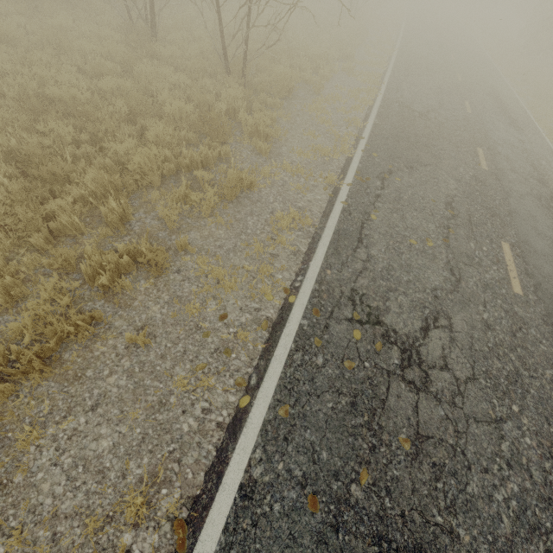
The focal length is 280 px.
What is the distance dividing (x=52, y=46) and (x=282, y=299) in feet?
32.0

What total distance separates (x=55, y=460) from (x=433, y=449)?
13.0ft

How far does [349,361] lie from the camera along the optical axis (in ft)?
11.9

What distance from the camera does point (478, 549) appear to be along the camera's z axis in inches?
106

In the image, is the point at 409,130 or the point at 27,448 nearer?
the point at 27,448

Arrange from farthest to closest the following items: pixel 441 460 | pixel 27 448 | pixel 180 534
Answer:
pixel 441 460
pixel 27 448
pixel 180 534

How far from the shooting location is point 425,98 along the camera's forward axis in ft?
37.4

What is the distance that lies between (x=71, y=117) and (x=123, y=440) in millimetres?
6298

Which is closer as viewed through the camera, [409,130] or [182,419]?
[182,419]

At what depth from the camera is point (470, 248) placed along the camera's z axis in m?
5.65

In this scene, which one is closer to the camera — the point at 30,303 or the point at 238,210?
the point at 30,303

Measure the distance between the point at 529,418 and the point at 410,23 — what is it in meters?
32.3

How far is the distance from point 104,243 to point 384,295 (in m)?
4.49

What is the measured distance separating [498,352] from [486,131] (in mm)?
10001

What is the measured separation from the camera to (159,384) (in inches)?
128

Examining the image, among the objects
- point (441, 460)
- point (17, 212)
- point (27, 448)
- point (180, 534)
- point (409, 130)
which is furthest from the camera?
point (409, 130)

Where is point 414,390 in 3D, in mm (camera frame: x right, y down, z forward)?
(1777, 1476, 3564)

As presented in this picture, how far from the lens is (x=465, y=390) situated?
3693 mm

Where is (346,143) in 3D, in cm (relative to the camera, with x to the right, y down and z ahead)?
(200, -376, 784)

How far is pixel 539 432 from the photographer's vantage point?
3.53m

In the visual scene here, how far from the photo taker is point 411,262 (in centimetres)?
507

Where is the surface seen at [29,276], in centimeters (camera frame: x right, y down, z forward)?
(-336, -1, 377)

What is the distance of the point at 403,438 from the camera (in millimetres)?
3176
